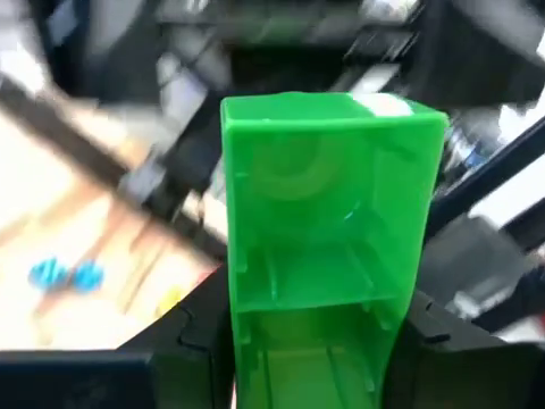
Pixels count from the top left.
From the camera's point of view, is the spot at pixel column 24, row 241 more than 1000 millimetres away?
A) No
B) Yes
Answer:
A
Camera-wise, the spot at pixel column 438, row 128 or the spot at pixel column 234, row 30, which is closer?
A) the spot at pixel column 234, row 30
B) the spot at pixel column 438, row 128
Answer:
B
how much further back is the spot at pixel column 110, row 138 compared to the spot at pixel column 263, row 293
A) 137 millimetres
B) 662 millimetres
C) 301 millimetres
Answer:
B
